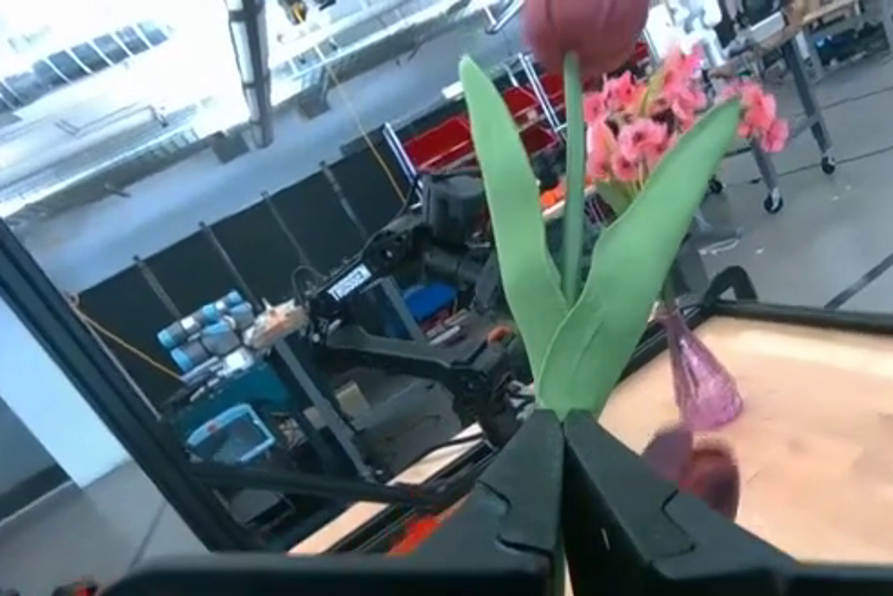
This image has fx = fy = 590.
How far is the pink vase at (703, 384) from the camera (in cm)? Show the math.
Actual span ≈ 13.3 cm
Opposite edges: (679, 312), (717, 425)
Span in pixels = √((717 - 679)² + (425 - 312)²) = 119 px
Depth = focal length · actual span / span in pixels = 590 · 13.3 / 119 = 65.9 cm
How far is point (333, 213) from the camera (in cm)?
432.6
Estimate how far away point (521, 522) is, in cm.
6.5
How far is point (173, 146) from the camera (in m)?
3.93
